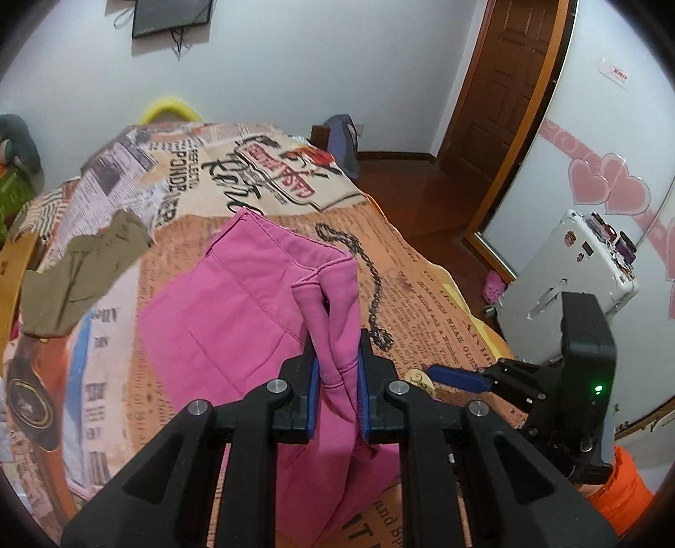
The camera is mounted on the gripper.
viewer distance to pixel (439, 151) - 2.032 m
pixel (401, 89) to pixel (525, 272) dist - 1.534 m
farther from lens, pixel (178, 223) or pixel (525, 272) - Pixel (525, 272)
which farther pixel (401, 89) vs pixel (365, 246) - Pixel (401, 89)
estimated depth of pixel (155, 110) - 0.902 m
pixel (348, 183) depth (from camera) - 0.525 m
